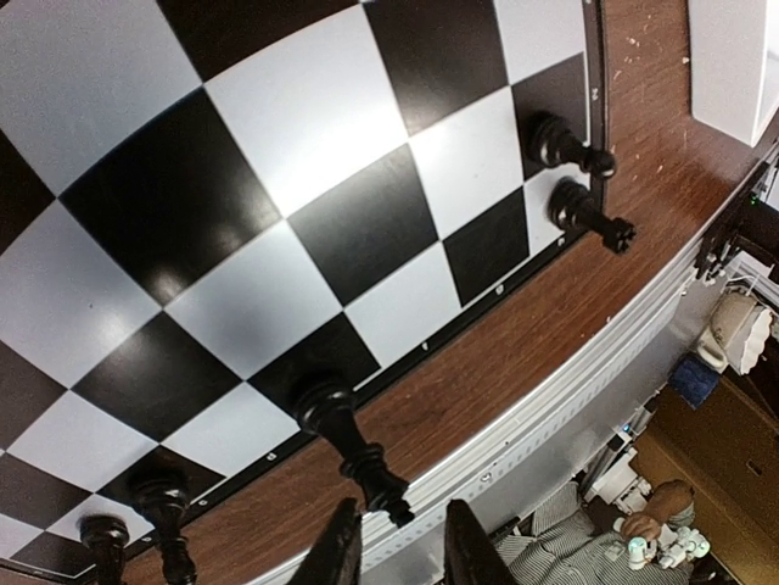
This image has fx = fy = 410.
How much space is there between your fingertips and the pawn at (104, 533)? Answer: 0.098 metres in a straight line.
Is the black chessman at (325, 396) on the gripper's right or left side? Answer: Going by the photo, left.
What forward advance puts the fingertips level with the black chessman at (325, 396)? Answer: The black chessman at (325, 396) is 0.026 metres ahead.
